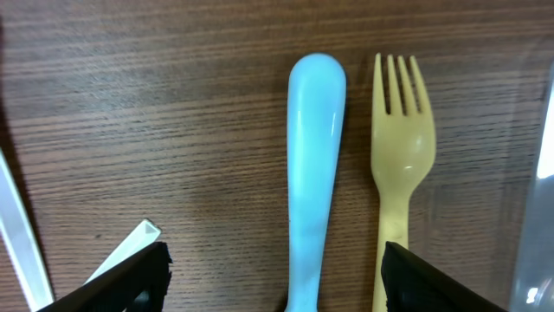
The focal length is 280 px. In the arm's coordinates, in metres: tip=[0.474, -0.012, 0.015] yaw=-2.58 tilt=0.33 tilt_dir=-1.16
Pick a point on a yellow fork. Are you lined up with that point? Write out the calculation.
Yellow fork: pixel (402, 131)
Where the gripper would land: (271, 227)
Offset right in the image: about 0.051 m
Offset up in the image: about 0.042 m
Image right, in the arm's axes = (cos(yaw), sin(yaw)) = (cos(-2.58), sin(-2.58)) = (-0.846, -0.533)
Image up, in the arm's axes = (-sin(yaw), cos(yaw)) = (0.533, -0.846)
Move = offset right * image right + offset up * image up = 0.051 * (-0.846, -0.533) + 0.042 * (0.533, -0.846) = (-0.021, -0.063) m
Target = tip + move = (0.474, -0.012) + (-0.021, -0.063) = (0.453, -0.075) m
Length of the move = sqrt((-0.021)^2 + (-0.063)^2) = 0.066 m
Lined up (within 0.02 m)? 0.066 >= 0.02, so no
